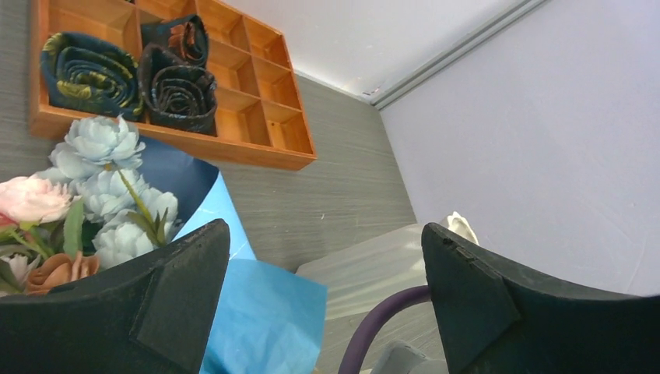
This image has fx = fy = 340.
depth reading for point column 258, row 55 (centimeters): 58.3
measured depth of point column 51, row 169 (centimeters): 28.7
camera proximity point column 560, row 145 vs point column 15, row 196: point column 15, row 196
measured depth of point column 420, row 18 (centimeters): 66.6
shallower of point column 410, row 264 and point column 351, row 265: point column 410, row 264
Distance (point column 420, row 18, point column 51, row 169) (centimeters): 65.3
